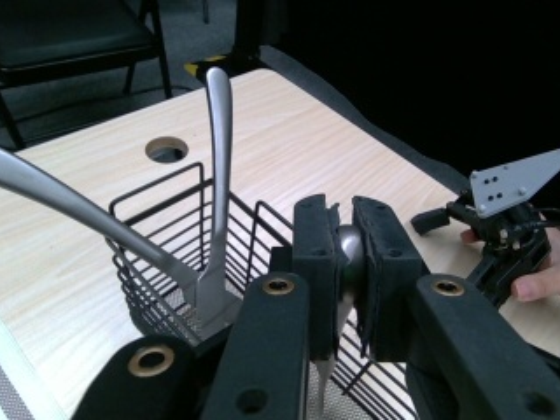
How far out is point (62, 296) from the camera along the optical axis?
0.332 m

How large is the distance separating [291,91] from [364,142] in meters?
0.149

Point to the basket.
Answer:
[156, 228]

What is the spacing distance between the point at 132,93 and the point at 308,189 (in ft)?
4.396

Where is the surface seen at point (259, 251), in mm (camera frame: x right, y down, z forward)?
(-20, 42, 388)

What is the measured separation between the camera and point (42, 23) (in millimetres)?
1010

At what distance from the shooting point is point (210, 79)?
0.796 ft

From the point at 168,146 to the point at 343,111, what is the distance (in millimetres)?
1165

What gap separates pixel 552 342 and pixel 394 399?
0.189 metres

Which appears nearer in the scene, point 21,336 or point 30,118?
point 21,336

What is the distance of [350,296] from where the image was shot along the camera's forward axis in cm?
9.2

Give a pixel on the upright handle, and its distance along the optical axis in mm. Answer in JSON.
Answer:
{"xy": [216, 132], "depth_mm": 248}

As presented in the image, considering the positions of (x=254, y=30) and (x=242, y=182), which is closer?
(x=242, y=182)

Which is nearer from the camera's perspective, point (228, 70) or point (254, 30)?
point (254, 30)

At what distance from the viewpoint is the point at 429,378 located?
69mm

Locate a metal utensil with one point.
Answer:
(347,251)

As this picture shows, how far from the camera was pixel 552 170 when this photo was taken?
0.284 meters

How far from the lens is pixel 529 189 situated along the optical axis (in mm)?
288

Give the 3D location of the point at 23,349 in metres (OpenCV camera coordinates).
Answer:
(-0.194, 0.106, 0.301)

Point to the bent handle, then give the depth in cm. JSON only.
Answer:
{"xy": [42, 186], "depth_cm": 19.9}

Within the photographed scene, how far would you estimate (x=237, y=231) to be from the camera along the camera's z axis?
15.80 inches
